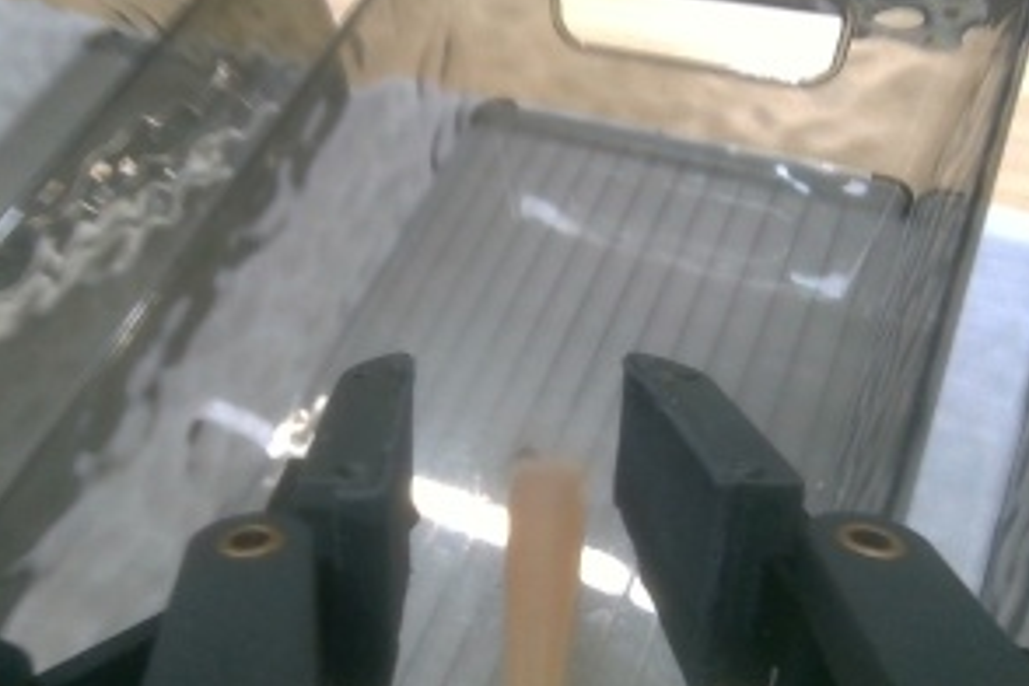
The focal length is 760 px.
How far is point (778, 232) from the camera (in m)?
0.233
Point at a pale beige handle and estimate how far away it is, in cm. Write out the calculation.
Location: (547, 498)
Edge pixels: (506, 621), (573, 626)
Apparent span = √((573 − 506)² + (626 − 621)²) = 67 px
Actual span ≈ 1.7 cm
Depth = focal length × actual span / apparent span = 760 × 1.7 / 67 = 19.3 cm
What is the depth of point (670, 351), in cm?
22.1
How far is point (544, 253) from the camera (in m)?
0.247
